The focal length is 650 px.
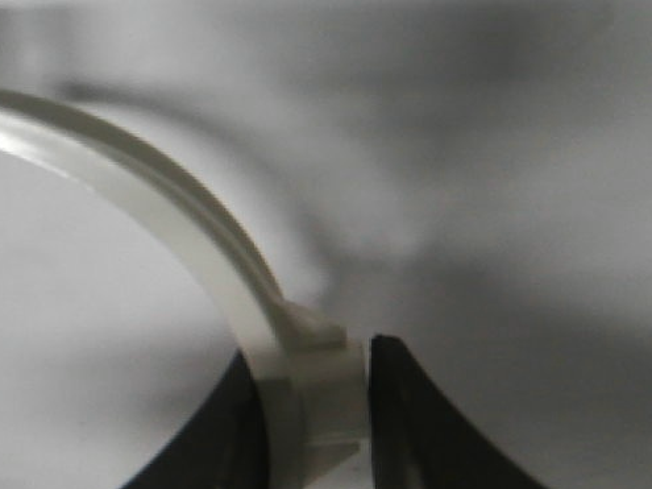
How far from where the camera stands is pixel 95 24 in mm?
136

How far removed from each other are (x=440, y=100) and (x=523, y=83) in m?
0.018

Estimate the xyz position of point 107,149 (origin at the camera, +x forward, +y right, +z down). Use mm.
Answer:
(91, -31, -13)

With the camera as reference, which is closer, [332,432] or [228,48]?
[332,432]

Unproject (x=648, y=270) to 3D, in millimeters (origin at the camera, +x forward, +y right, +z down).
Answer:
(148, 72, 6)

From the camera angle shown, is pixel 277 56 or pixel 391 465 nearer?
pixel 391 465

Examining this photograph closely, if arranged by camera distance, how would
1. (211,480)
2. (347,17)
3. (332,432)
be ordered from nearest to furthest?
1. (211,480)
2. (332,432)
3. (347,17)

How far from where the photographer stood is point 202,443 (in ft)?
0.269

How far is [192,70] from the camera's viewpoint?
0.452 feet

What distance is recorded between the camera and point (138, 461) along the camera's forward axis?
0.516ft

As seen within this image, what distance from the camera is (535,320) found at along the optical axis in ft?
0.493

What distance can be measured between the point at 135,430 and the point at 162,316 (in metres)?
0.029

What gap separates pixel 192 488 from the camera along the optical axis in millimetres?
72

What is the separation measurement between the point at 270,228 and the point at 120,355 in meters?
0.046

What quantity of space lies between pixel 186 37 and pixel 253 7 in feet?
0.051

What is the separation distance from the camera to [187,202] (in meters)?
0.095

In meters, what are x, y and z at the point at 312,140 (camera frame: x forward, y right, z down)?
(0.141, -0.003, -0.023)

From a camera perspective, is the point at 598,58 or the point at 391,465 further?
the point at 598,58

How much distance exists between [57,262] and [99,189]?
2.48 inches

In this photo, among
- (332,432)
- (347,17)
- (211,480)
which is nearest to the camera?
(211,480)

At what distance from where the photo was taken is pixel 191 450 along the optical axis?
0.080 metres

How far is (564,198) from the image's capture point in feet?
0.472

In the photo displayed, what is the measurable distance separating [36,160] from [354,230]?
7.3 cm
